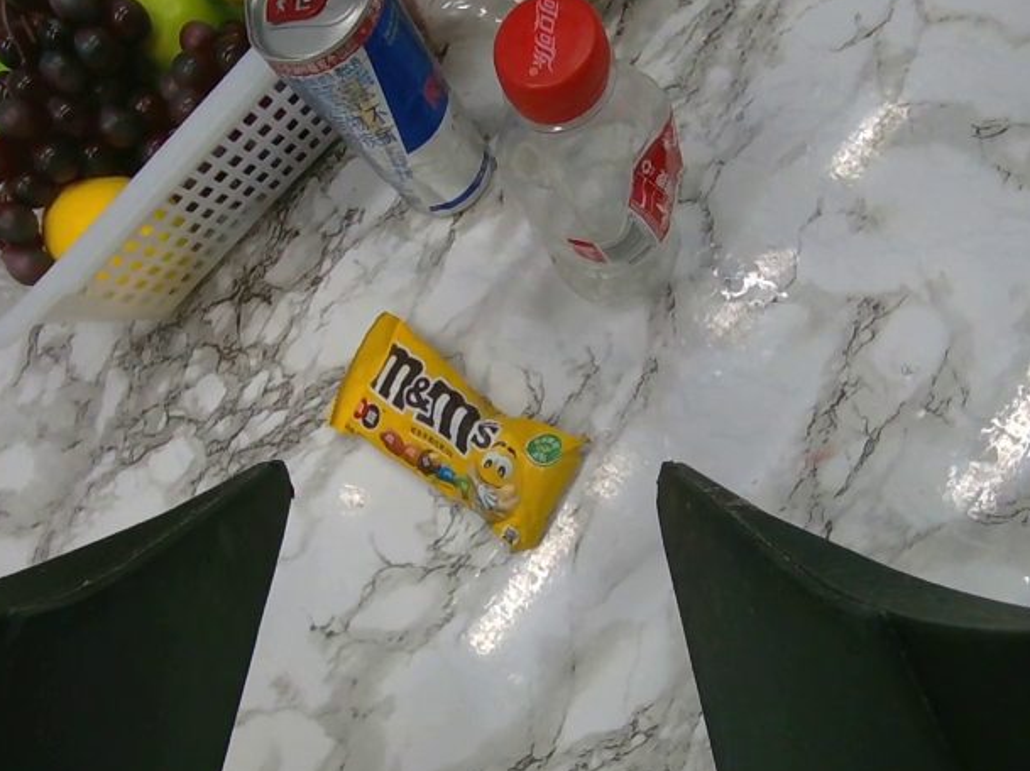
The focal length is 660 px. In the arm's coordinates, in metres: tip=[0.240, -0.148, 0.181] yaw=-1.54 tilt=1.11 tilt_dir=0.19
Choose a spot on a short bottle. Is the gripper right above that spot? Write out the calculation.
Short bottle: at (589, 154)
Going straight down, the gripper lands at: (596, 507)
Gap right in the image ≈ 0.024 m
Gap up in the image ≈ 0.097 m
Image right, in the arm's axes = (cos(yaw), sin(yaw)) = (cos(-1.54), sin(-1.54)) = (0.031, -1.000)
Image up, in the arm's axes = (-sin(yaw), cos(yaw)) = (1.000, 0.031)
Move = gap right × image right + gap up × image up = 0.024 × (0.031, -1.000) + 0.097 × (1.000, 0.031) = (0.098, -0.021) m
New position = tip + move = (0.240, -0.148) + (0.098, -0.021) = (0.338, -0.169) m
Distance to move = √(0.098² + (-0.021)²) = 0.100 m
Lined up (within 0.02 m)? 0.100 ≥ 0.02, so no
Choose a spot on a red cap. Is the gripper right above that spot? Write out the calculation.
Red cap: at (552, 48)
Going straight down, the gripper lands at: (596, 507)
Gap right in the image ≈ 0.021 m (measured parallel to the ground, though from here the point appears left of the landing spot)
Gap up in the image ≈ 0.109 m
Image right, in the arm's axes = (cos(yaw), sin(yaw)) = (cos(-1.54), sin(-1.54)) = (0.031, -1.000)
Image up, in the arm's axes = (-sin(yaw), cos(yaw)) = (1.000, 0.031)
Move = gap right × image right + gap up × image up = 0.021 × (0.031, -1.000) + 0.109 × (1.000, 0.031) = (0.110, -0.018) m
New position = tip + move = (0.240, -0.148) + (0.110, -0.018) = (0.350, -0.166) m
Distance to move = √(0.110² + (-0.018)²) = 0.111 m
Lined up (within 0.02 m)? 0.111 ≥ 0.02, so no
